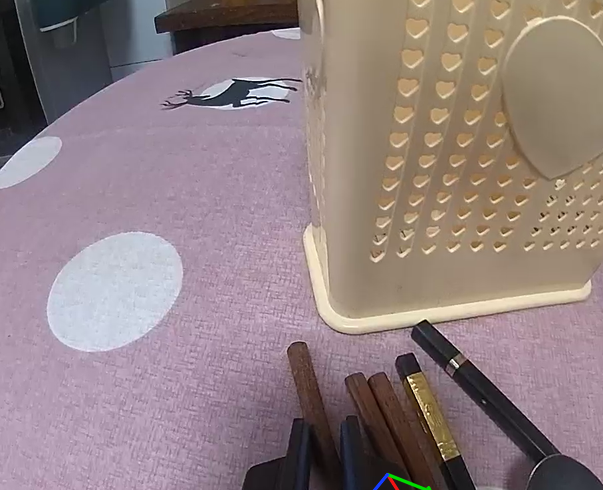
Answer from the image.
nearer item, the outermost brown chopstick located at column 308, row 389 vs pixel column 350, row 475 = Pixel column 350, row 475.
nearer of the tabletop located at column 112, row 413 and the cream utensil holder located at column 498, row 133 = The cream utensil holder.
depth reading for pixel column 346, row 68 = 0.083 m.
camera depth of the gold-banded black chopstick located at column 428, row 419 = 0.118 m.
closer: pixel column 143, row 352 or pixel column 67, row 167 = Pixel column 143, row 352.
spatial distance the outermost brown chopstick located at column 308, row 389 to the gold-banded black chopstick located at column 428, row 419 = 0.041 m.
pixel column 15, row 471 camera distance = 0.108 m.
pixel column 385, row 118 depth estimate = 0.090 m.
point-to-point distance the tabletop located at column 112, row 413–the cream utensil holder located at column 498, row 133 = 0.152 m.
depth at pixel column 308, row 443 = 0.104 m.
